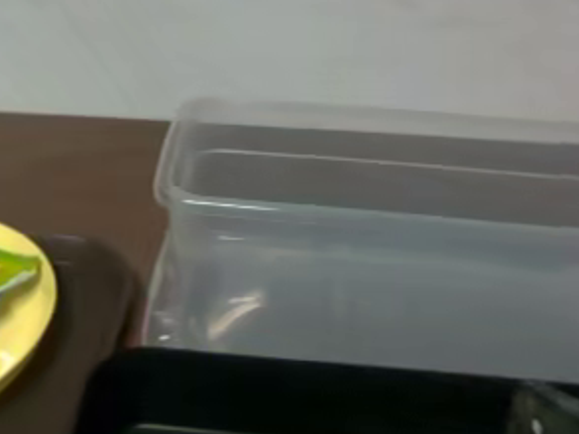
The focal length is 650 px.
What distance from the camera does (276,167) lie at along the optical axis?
0.396m

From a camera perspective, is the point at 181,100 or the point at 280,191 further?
the point at 181,100

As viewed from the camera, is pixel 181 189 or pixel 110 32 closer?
pixel 181 189

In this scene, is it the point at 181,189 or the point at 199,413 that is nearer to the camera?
the point at 199,413

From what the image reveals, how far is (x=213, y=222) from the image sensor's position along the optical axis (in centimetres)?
36.6

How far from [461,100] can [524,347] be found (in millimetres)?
307

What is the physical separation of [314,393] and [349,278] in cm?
9.0

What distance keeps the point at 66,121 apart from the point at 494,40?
1.269 ft

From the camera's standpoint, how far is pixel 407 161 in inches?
16.14

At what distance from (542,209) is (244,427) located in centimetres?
23.8

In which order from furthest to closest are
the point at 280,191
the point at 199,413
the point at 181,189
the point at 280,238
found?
the point at 280,191, the point at 280,238, the point at 181,189, the point at 199,413

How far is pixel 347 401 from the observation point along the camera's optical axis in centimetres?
30.2

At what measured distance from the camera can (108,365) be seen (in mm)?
275

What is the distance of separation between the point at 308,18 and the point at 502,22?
0.164m

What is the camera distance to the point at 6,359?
30.3 centimetres

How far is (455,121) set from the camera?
0.591 metres

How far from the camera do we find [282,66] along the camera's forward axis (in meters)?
0.583

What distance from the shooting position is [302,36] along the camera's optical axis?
1.872ft

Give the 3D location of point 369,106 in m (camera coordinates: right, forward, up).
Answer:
(0.071, 0.611, 0.102)

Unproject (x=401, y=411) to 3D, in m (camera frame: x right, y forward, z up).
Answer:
(0.049, 0.306, -0.088)

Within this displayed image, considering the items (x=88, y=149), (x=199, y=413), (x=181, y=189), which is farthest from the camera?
(x=88, y=149)

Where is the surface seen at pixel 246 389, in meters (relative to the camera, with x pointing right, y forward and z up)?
(-0.020, 0.297, -0.079)

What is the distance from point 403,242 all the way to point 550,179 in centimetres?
10.2
